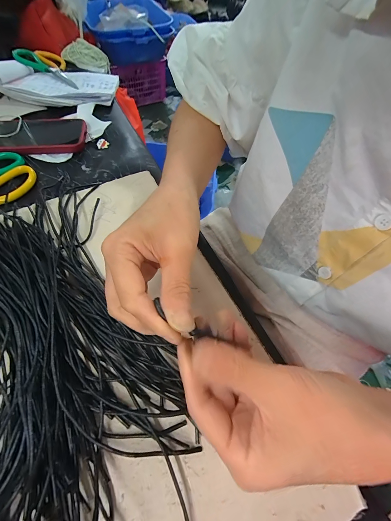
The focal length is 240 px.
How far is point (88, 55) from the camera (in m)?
0.529
